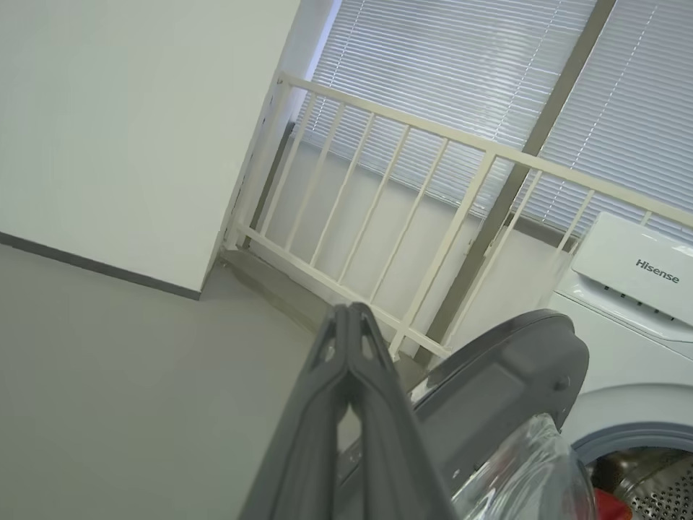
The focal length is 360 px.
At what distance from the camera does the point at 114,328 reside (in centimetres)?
110.6

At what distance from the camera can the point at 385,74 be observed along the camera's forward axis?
5.205ft

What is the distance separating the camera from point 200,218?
1386 millimetres

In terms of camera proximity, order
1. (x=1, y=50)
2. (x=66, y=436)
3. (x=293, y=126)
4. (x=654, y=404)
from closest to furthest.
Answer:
(x=654, y=404)
(x=66, y=436)
(x=1, y=50)
(x=293, y=126)

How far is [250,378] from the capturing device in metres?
1.13

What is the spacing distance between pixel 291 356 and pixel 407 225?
26.86 inches

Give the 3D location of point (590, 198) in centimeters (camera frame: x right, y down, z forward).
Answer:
(81.1, -20.5, 112.2)

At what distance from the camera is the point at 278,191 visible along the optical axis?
1.71 meters

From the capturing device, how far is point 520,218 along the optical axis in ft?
4.33

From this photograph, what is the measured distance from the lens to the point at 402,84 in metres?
1.56

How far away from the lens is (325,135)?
1630 mm

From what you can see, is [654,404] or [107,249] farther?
[107,249]

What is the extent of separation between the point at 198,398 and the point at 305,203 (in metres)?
0.95

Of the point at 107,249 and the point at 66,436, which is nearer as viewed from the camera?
the point at 66,436

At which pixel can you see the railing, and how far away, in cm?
[402, 188], 147.0 cm

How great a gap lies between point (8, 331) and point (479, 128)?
5.614ft

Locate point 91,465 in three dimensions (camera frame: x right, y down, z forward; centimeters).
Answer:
(-50.8, 41.0, 70.1)

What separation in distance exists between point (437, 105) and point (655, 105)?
78.9 centimetres
